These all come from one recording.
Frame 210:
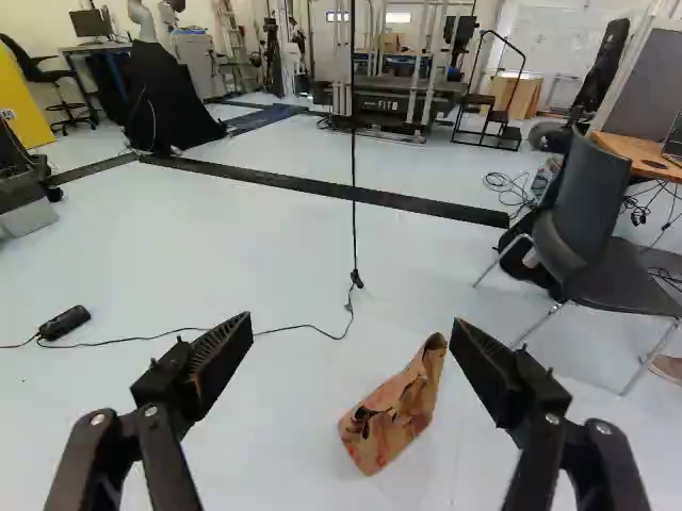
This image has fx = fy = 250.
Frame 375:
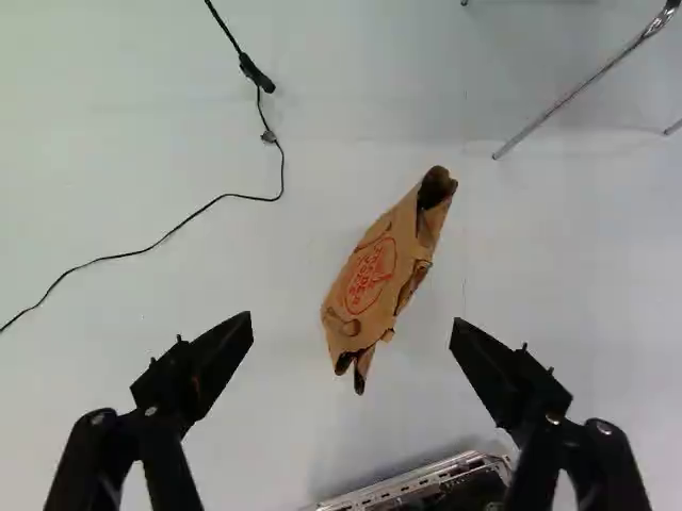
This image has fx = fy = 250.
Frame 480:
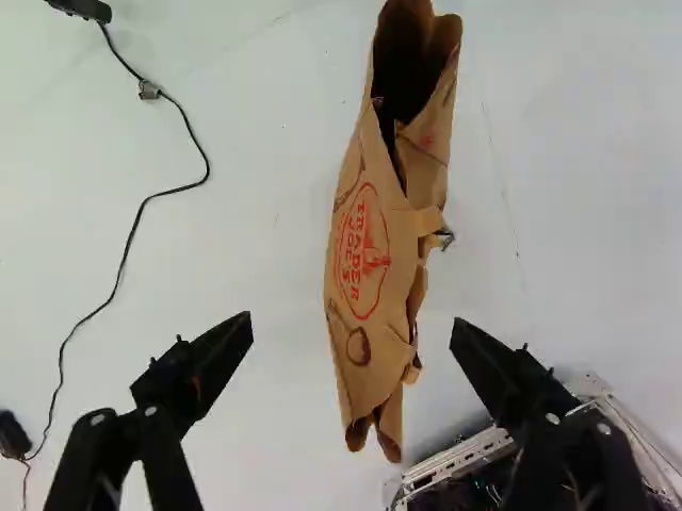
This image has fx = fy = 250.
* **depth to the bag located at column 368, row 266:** 1.1 feet
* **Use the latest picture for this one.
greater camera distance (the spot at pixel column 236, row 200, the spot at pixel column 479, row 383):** the spot at pixel column 236, row 200
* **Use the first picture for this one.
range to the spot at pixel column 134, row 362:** 3.3 feet
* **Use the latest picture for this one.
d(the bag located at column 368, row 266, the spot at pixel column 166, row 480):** 0.9 feet
